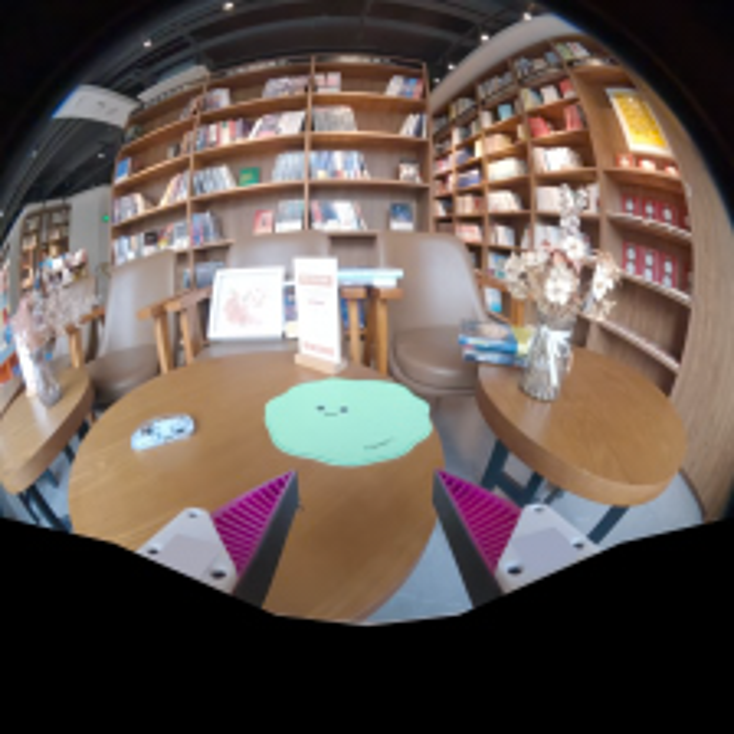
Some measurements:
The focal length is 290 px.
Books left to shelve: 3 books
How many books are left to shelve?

There are 3 books left to shelve.

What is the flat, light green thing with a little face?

It is a light green mat with a wavy edge.

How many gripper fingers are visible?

Two fingers.

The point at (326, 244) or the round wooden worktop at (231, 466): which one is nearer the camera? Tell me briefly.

Should be the round wooden worktop at (231, 466).

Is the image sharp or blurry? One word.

Blurry

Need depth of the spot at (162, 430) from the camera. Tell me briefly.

335 mm, roughly.

